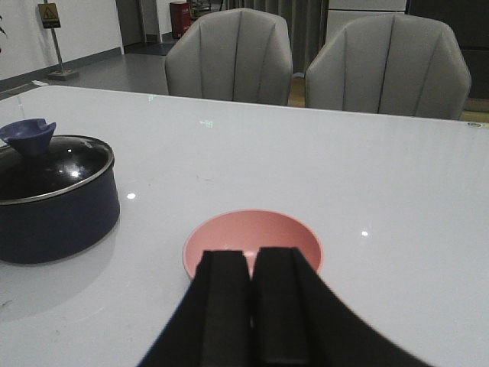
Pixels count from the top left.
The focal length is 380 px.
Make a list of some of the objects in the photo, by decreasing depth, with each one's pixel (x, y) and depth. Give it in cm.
1. gray chair: [244, 54]; 139.2 cm
2. gray chair: [391, 64]; 122.8 cm
3. pink plate: [247, 231]; 42.9 cm
4. small blue bowl: [31, 137]; 41.9 cm
5. dark blue cooking pot: [59, 197]; 40.1 cm

